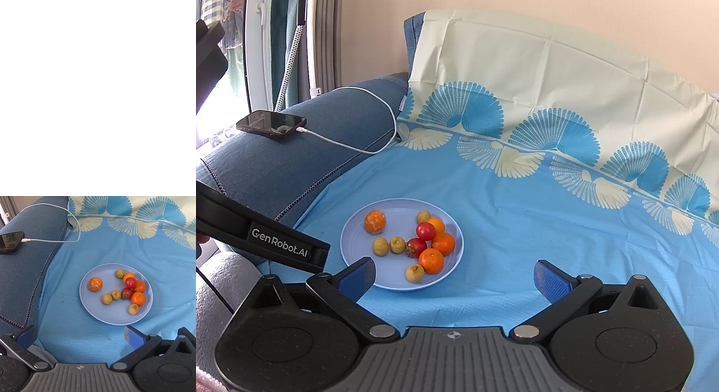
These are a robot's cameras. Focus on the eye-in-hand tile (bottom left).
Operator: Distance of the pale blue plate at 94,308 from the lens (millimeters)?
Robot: 331 millimeters
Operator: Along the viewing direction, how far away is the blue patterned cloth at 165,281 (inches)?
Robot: 15.4 inches
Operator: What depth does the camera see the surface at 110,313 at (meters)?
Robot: 0.327 meters
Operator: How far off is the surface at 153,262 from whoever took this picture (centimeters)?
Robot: 44.2 centimeters
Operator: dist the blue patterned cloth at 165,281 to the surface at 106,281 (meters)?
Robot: 0.197 meters
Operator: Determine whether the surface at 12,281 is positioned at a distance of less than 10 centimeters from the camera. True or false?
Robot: false
